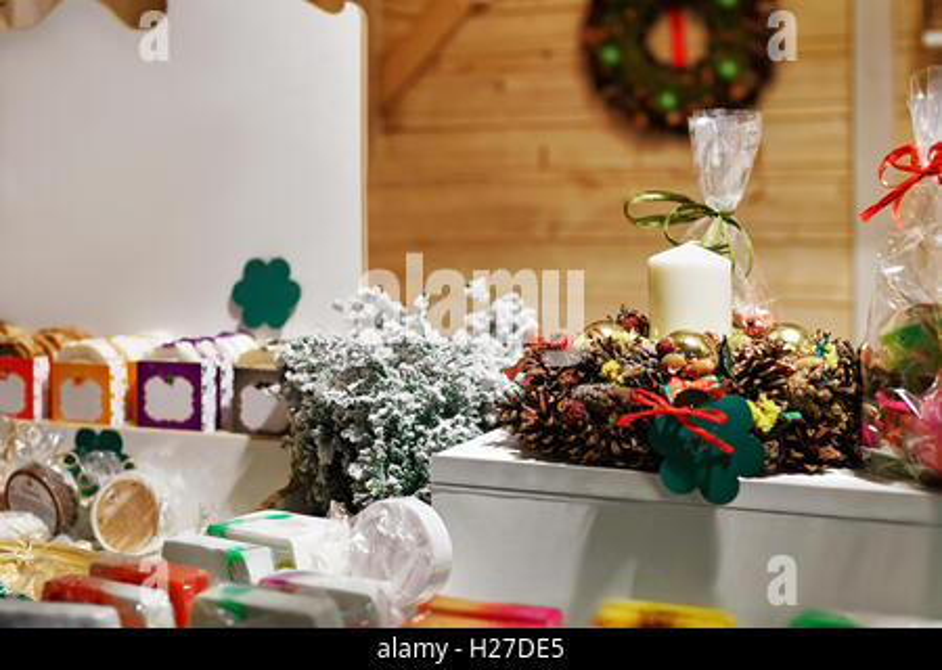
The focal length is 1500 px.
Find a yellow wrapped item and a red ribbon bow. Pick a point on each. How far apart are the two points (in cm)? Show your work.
Yellow wrapped item: at (660, 616), depth ≈ 101.1 cm
Red ribbon bow: at (679, 415), depth ≈ 111.2 cm
Difference in the image plane ≈ 13.3 cm
Depth difference = 111.2 − 101.1 = 10.1 cm
Total distance = √(difference in the image plane² + depth difference²) = √(13.3² + 10.1²) = 16.7 cm
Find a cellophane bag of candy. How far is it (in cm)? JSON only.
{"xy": [725, 193], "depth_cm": 129.0}
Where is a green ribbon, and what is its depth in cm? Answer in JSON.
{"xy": [691, 216], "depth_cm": 131.2}
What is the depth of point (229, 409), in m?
1.583
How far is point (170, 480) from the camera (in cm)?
155.2
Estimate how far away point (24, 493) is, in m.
1.539
